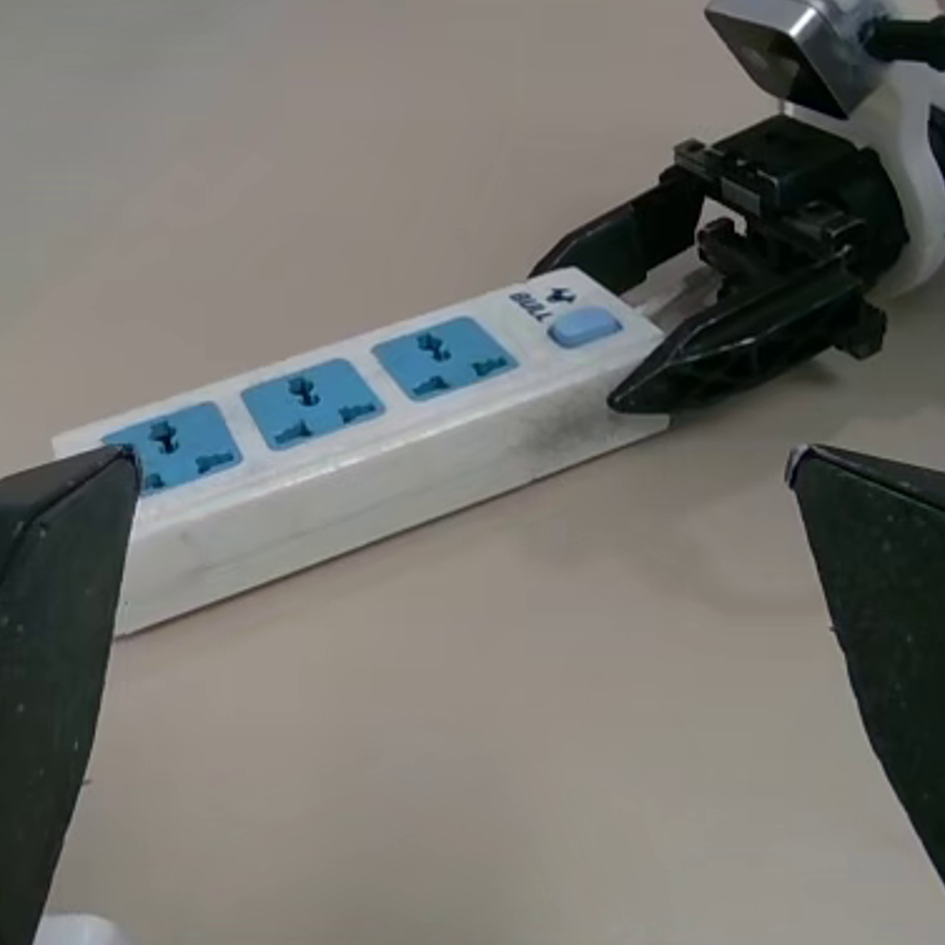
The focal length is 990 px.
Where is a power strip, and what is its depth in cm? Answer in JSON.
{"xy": [284, 464], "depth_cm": 26.6}
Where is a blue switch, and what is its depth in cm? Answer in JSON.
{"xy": [585, 324], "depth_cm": 29.7}
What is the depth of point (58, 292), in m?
0.430
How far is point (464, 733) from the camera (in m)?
0.237
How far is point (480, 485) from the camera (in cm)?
29.0
